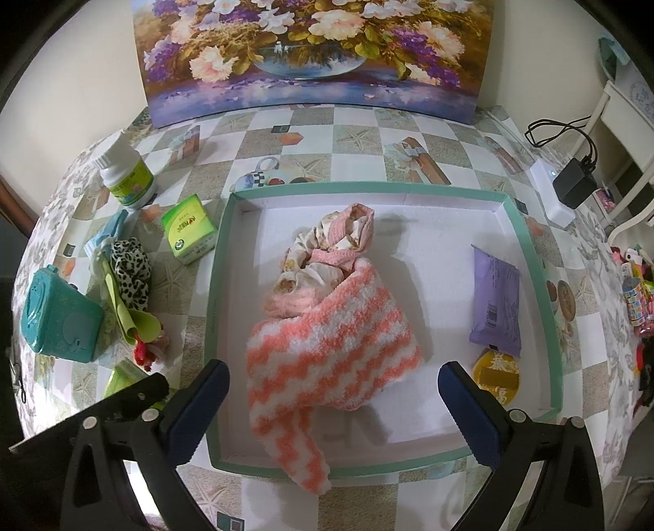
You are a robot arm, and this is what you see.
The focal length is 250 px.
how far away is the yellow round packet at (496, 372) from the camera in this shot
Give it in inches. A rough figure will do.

6 in

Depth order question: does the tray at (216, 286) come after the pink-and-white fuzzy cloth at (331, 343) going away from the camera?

yes

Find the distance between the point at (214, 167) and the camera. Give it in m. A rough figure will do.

0.27 m

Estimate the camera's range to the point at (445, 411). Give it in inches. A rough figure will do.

7 in

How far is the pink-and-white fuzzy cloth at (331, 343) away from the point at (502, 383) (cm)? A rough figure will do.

15 cm

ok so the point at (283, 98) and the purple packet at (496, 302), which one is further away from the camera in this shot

the point at (283, 98)

